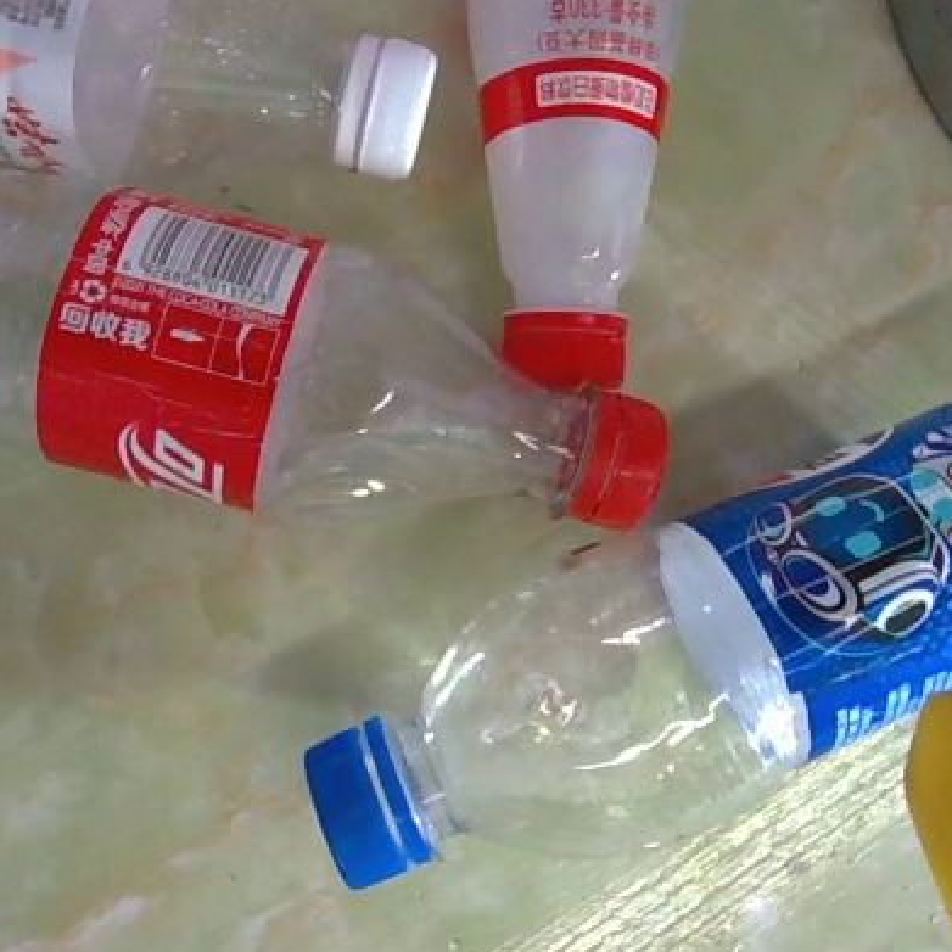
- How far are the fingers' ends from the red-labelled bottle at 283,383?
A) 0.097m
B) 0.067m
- A)
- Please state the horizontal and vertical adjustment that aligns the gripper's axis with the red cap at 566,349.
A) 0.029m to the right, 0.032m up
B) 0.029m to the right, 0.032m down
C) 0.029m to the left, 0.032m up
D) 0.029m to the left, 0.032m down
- B)
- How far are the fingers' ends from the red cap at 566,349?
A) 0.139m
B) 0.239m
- A)
